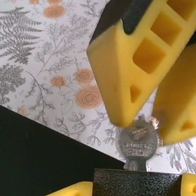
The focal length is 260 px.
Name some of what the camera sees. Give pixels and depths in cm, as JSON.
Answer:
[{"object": "key", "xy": [137, 141], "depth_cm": 9.8}]

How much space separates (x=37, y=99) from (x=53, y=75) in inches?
1.83

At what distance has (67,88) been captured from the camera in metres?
0.383

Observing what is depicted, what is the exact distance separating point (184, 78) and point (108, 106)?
38 mm

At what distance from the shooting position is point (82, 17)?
484 millimetres

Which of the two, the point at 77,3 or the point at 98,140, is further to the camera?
the point at 77,3

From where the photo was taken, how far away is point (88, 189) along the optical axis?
0.271 ft

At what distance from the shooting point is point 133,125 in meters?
0.102

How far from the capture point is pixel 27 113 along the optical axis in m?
0.361

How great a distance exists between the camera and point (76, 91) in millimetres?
379

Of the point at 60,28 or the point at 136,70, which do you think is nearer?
the point at 136,70

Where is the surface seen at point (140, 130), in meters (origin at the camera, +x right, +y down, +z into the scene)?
(0.016, 0.012, 0.100)

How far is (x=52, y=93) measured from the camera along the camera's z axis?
379mm

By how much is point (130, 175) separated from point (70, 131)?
25.6 cm

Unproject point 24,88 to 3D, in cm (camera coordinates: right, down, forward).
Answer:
(-10.4, -1.4, 38.9)

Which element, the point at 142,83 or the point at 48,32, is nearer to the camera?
the point at 142,83

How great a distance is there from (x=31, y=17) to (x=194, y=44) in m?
0.423

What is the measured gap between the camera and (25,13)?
19.85 inches
